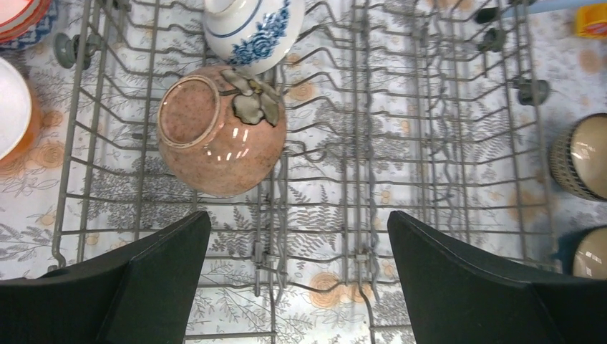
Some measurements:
[request] Along the approach vector, what's the offset from the TCP to the rack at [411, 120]? Tell me briefly.
[reply] About 231 mm along the axis.
[request] How far ahead of the fingertips, along the gripper's axis, is the blue-and-white bowl at [41, 29]? Tell me briefly.
[reply] Roughly 215 mm ahead of the tips.
[request] how far left-right is the rack relative to the hand
Tell me briefly.
[reply] Roughly 141 mm to the right.
